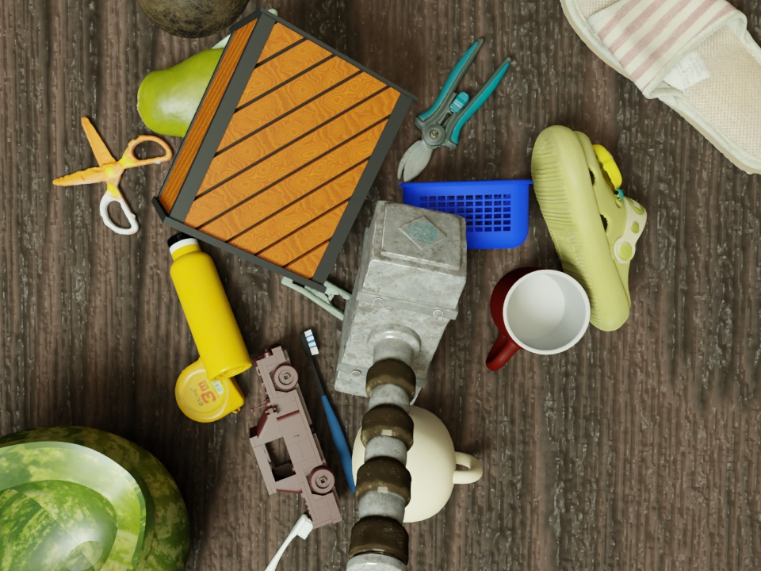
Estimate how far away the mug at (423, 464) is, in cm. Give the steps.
Edge pixels: (358, 430), (437, 513)
Actual span across the view ≈ 10.5 cm
Apparent span = √((437 − 358)² + (513 − 430)²) = 115 px
Focal length ≈ 730 px
Distance = focal length × actual span ÷ apparent span = 730 × 10.5 ÷ 115 = 66.7 cm
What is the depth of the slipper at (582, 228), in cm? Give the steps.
Edge pixels: (551, 125), (623, 323)
Actual span across the view ≈ 18.7 cm
Apparent span = √((623 − 551)² + (323 − 125)²) = 211 px
Distance = focal length × actual span ÷ apparent span = 730 × 18.7 ÷ 211 = 64.7 cm
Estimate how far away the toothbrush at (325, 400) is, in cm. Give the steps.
Edge pixels: (303, 330), (354, 492)
Actual span across the view ≈ 16.6 cm
Apparent span = √((354 − 303)² + (492 − 330)²) = 170 px
Distance = focal length × actual span ÷ apparent span = 730 × 16.6 ÷ 170 = 71.3 cm
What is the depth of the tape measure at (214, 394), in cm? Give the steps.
Edge pixels: (179, 374), (240, 409)
Actual span across the view ≈ 6.9 cm
Apparent span = √((240 − 179)² + (409 − 374)²) = 70 px
Distance = focal length × actual span ÷ apparent span = 730 × 6.9 ÷ 70 = 72.0 cm
